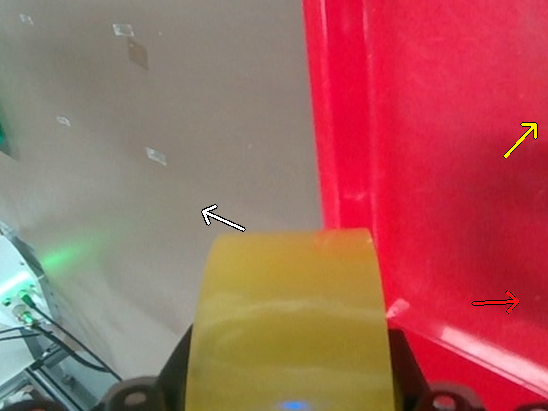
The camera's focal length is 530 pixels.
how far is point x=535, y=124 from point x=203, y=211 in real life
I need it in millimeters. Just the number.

358

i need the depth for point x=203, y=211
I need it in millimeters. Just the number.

542

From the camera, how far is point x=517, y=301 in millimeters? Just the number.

311

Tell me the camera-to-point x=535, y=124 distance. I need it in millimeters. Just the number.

249

